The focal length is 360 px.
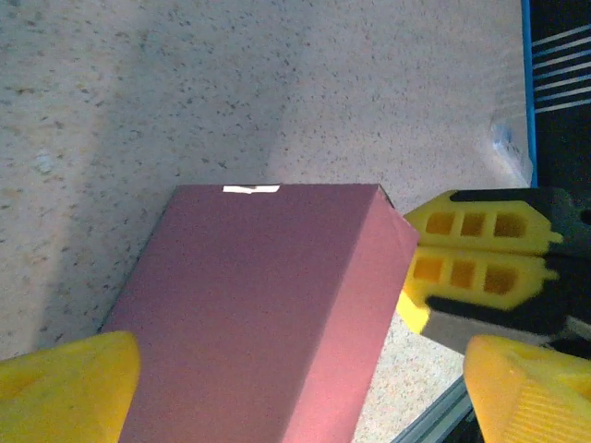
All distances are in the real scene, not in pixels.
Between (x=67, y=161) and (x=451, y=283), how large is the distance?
177 mm

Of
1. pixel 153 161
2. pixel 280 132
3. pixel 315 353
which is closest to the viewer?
pixel 315 353

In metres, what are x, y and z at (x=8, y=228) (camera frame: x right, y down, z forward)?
(-0.126, 0.003, 0.157)

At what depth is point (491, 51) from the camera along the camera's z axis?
18.94 inches

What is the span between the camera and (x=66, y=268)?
17.1 centimetres

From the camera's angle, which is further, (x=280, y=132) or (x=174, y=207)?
(x=280, y=132)

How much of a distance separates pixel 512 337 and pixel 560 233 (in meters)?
0.038

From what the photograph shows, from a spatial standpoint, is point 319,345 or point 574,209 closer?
point 319,345

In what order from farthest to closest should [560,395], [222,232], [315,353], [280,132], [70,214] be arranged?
[280,132]
[70,214]
[222,232]
[315,353]
[560,395]

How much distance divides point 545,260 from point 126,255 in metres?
0.184

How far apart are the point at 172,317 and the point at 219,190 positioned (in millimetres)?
61

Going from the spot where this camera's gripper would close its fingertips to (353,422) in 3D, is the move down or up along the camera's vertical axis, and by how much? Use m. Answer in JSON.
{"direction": "down", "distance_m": 0.026}

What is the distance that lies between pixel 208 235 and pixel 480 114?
17.15 inches

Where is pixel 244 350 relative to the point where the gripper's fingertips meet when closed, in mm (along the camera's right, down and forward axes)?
(-17, 6, 18)

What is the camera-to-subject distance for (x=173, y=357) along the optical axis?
12.9 cm

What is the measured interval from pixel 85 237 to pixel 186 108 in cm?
9.0

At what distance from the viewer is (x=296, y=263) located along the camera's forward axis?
4.58 inches

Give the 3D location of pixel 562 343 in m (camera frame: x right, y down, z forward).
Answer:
(0.077, 0.036, 0.103)

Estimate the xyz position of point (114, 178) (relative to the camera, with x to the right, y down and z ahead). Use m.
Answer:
(-0.093, -0.022, 0.184)

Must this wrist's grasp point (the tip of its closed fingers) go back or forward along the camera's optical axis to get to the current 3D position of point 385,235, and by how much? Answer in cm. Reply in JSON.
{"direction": "forward", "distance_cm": 2.2}

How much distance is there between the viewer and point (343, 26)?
0.958ft

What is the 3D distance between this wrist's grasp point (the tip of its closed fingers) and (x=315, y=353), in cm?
0.6

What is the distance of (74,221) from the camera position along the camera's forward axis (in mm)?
173

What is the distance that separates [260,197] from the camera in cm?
14.6

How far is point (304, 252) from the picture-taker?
11.7 centimetres

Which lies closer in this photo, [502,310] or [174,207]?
[502,310]

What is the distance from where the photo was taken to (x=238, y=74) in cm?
23.0
